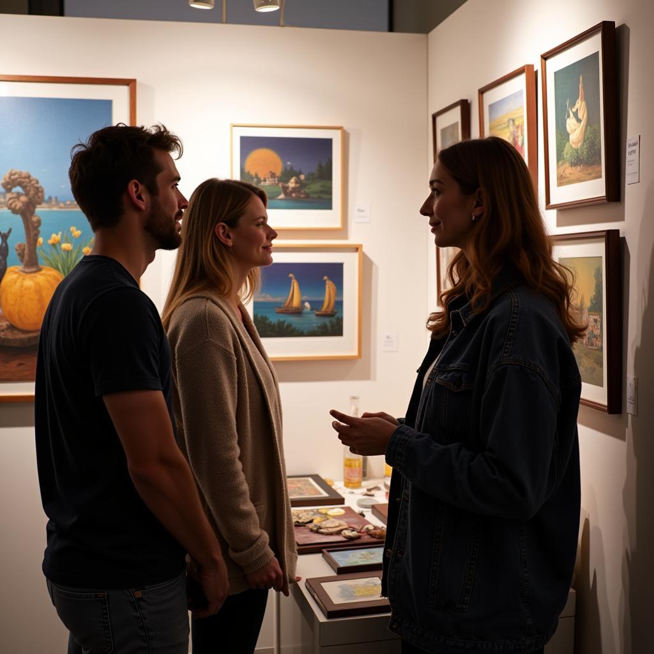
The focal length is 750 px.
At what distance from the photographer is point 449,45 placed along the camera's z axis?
3.11 meters

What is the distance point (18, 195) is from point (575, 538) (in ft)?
8.48

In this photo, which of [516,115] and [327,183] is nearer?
[516,115]

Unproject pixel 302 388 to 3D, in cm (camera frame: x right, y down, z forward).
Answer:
(-11, 27, 334)

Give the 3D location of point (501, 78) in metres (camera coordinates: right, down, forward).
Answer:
(0.60, -0.86, 2.59)

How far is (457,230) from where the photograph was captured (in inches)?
59.6

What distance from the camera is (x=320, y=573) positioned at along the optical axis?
7.55 feet

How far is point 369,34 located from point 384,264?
1013 mm

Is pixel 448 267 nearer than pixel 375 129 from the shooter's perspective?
Yes

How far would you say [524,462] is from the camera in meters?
1.28

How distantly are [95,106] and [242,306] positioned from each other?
5.18 ft

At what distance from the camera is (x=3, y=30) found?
120 inches

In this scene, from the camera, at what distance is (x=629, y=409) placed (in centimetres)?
188

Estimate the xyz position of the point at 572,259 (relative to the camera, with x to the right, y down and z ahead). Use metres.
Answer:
(0.69, -0.19, 2.11)

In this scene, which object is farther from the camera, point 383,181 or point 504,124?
point 383,181

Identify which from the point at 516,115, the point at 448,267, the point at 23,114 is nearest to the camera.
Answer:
the point at 448,267

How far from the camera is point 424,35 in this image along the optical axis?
336cm

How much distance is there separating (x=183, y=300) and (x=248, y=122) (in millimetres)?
1694

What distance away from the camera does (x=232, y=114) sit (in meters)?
3.24

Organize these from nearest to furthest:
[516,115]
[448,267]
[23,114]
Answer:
[448,267] → [516,115] → [23,114]

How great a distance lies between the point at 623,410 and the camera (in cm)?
191

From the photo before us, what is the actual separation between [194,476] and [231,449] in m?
0.13

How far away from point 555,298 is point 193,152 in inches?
85.3
